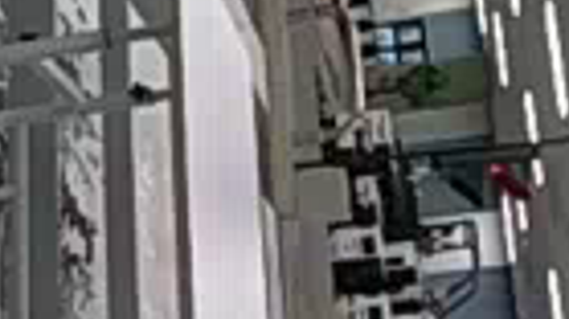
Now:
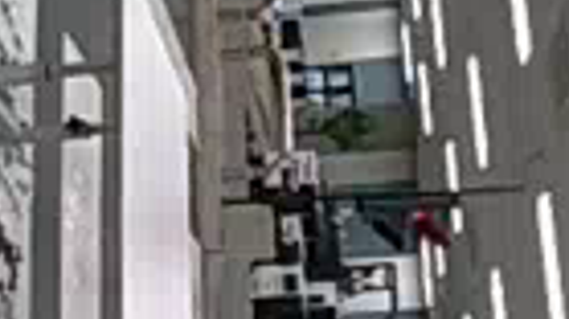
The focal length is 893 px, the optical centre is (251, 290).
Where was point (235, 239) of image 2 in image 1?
[309, 203]
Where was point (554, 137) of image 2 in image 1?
out of view
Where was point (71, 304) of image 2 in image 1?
[148, 275]
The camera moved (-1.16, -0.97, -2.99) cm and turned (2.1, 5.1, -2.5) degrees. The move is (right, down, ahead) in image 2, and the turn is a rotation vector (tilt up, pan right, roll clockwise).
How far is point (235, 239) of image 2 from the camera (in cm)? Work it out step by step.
Same point in image 1: (309, 203)
Lens distortion: small
Without the rotation = (309, 203) rotated by (-2.1, -5.1, 2.5) degrees = (232, 237)
Disparity in x = 232 − 235 = -3 px, too small to triangulate
Depth ≈ 690.0 cm
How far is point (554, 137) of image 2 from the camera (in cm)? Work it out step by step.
Same point in image 1: out of view, so can't triangulate
Depth ≈ 632.8 cm
